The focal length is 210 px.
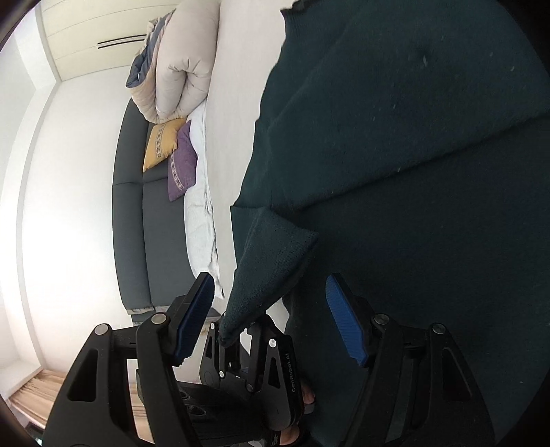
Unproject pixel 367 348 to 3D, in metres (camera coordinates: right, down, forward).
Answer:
(0.038, 0.048, 0.067)

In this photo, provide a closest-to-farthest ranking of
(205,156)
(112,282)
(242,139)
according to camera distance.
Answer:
(242,139) → (205,156) → (112,282)

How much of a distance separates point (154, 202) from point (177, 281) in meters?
0.620

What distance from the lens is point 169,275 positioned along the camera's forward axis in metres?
1.427

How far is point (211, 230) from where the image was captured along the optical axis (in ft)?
3.470

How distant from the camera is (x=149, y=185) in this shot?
1426mm

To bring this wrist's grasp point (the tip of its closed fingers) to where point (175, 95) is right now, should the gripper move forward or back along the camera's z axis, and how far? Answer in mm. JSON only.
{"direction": "forward", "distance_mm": 823}

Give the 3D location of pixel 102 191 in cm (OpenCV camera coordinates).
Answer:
(-153.7, -32.6, 148.1)

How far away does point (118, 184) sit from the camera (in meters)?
1.378

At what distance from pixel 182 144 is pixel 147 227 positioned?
705 mm

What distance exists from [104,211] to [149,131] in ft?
2.677

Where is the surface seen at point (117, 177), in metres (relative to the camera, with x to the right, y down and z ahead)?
(-1.261, -0.404, 1.377)

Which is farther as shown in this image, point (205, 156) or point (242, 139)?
point (205, 156)

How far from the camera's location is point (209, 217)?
1.052 m

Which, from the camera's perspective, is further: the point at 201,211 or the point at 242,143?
the point at 201,211

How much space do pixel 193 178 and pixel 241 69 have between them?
0.817 meters

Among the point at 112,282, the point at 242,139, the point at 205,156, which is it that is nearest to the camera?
the point at 242,139

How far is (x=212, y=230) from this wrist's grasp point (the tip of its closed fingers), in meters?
0.972

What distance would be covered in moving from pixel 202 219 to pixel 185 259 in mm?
531

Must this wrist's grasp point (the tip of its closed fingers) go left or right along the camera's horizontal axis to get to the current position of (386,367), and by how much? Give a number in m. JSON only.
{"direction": "right", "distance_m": 0.038}

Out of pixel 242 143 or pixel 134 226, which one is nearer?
pixel 242 143

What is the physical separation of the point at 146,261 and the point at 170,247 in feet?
0.777

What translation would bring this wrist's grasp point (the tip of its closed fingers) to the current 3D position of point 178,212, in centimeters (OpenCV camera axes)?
(-67.3, -13.9, 132.1)

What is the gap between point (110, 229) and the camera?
59.39 inches

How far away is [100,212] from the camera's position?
4.828ft

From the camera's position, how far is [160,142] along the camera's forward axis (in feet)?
3.926

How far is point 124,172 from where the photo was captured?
4.577ft
